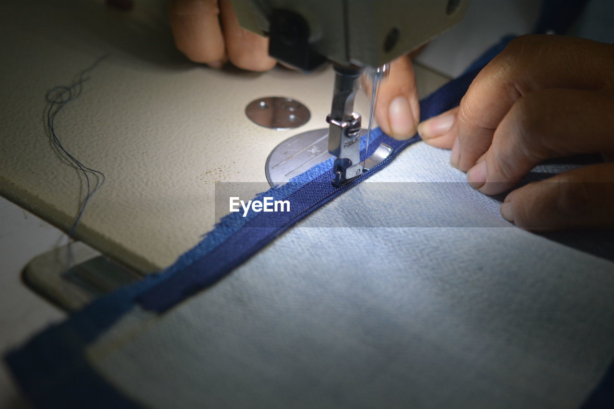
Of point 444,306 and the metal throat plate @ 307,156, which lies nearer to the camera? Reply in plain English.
Between point 444,306 and the metal throat plate @ 307,156, the one more in the foreground is point 444,306.
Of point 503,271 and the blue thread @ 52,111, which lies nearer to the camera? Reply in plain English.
Between point 503,271 and the blue thread @ 52,111, the one more in the foreground is point 503,271.
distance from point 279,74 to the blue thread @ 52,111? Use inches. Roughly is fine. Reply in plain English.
A string stretched from point 279,74 to the blue thread @ 52,111 would measure 5in.
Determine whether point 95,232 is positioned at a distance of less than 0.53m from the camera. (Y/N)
Y
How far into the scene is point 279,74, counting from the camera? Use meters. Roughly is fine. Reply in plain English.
The range from the camera to point 279,74 is 0.37m.
